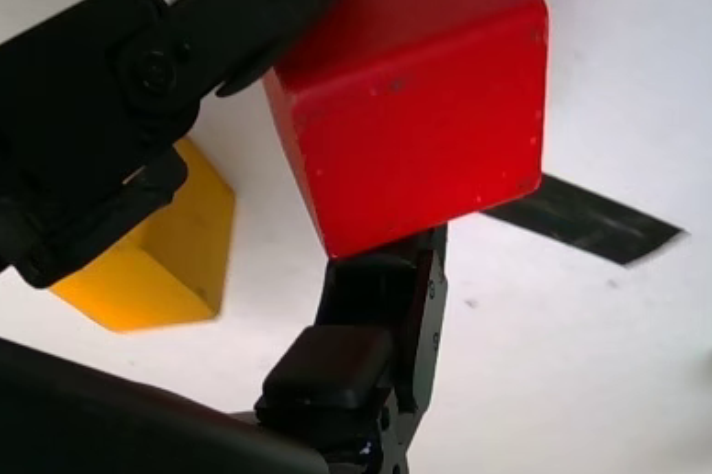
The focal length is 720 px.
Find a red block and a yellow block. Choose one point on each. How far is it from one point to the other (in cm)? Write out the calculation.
Red block: pixel (448, 24), depth ≈ 11.7 cm
Yellow block: pixel (164, 276), depth ≈ 21.2 cm
Gap in the image plane ≈ 7.3 cm
Depth gap = 21.2 − 11.7 = 9.5 cm
Distance = √(gap in the image plane² + depth gap²) = √(7.3² + 9.5²) = 12.0 cm
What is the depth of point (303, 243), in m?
0.281
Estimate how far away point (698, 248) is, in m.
0.258
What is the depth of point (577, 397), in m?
0.390
